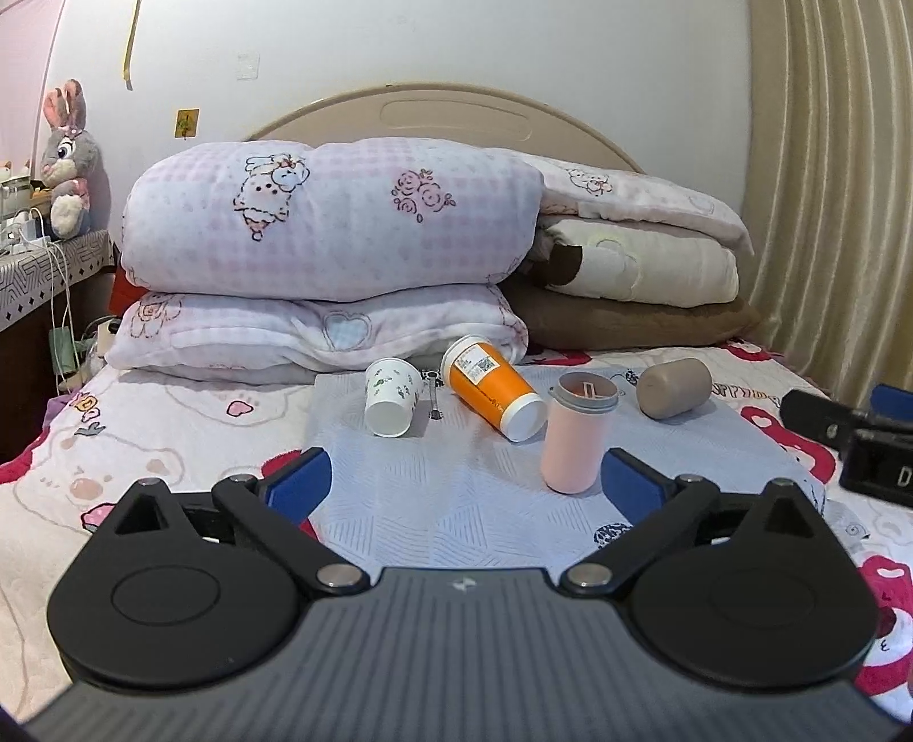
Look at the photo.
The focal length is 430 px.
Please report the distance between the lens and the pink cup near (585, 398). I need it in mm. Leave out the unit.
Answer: 358
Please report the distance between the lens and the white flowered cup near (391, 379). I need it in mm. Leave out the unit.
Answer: 487
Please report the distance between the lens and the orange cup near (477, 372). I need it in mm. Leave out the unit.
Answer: 510
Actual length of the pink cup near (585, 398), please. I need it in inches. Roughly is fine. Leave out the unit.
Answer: 5
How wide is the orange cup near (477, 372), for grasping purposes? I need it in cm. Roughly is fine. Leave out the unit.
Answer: 7
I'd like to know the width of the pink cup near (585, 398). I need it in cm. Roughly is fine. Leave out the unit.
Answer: 6
